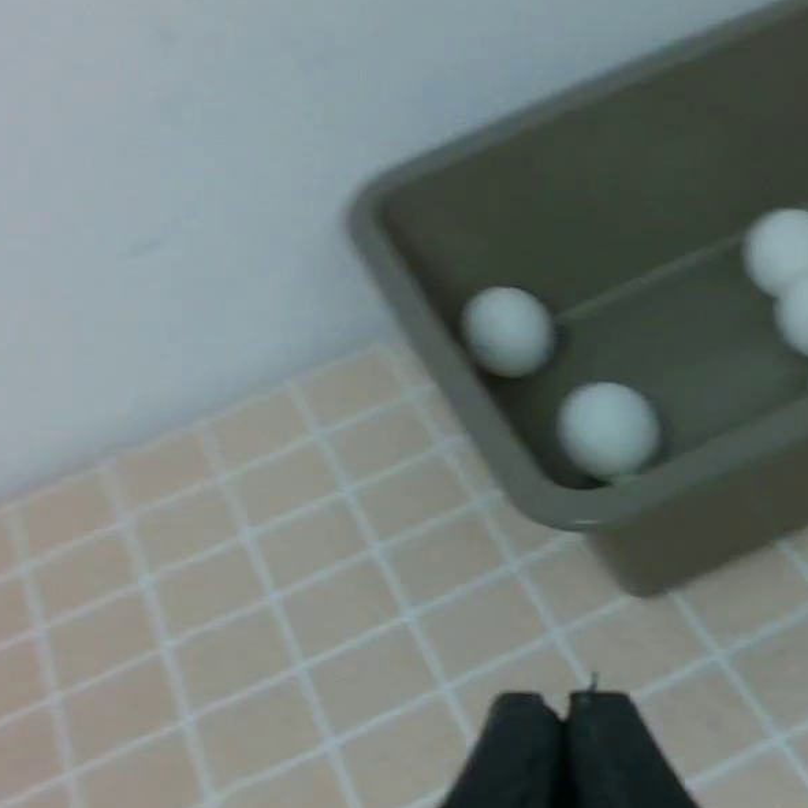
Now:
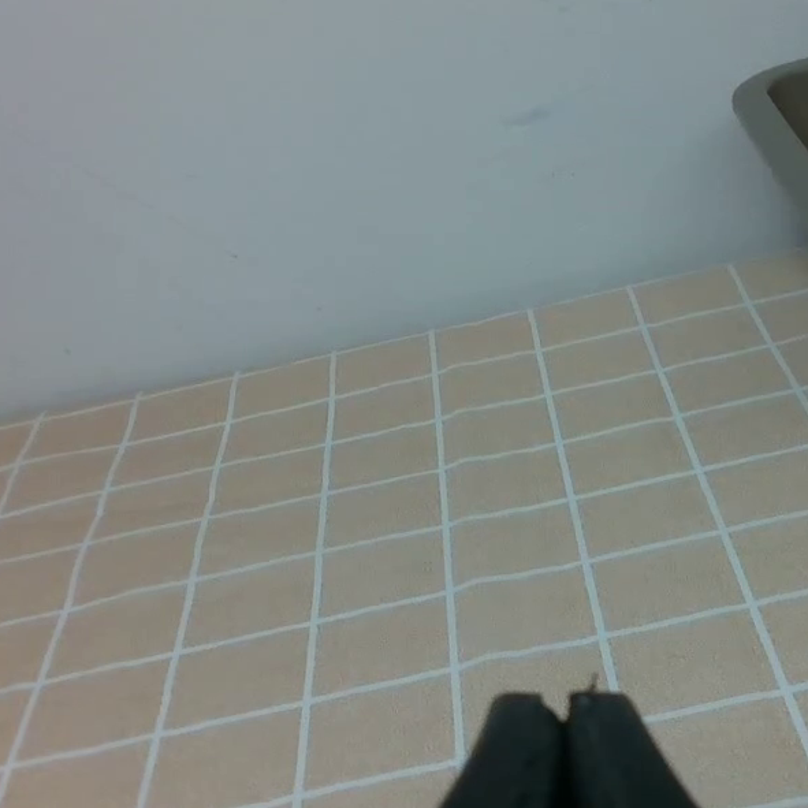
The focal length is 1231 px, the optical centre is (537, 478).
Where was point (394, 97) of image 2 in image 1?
[21, 264]
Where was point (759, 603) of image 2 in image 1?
hidden
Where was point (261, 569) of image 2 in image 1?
[17, 804]
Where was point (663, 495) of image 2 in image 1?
[385, 651]
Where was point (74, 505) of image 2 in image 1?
out of view
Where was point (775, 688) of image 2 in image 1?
out of view
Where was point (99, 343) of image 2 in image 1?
out of view
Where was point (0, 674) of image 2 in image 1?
out of view
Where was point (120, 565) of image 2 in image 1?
out of view
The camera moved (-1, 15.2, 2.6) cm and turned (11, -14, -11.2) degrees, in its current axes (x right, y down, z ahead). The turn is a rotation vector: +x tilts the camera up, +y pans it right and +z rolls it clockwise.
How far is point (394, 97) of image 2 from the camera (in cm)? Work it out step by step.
In image 1: (21, 264)
Lens distortion: small
Corrected for the turn = (21, 264) rotated by (-11, 14, 11.2) degrees = (377, 448)
Disparity in y = 448 - 97 = 351 px
Pixels from centre = 448 - 478 = -30 px
Depth = (focal length · move down - pixels from centre · move ahead) / disparity = (1231 · 15.2 - (-30) · 2.6) / 351 = (18711.2 - (-78)) / 351 = 18789.2 / 351 = 53.5 cm
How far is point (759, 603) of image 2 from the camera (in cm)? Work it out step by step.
In image 1: hidden, so can't triangulate
Depth ≈ 38.3 cm
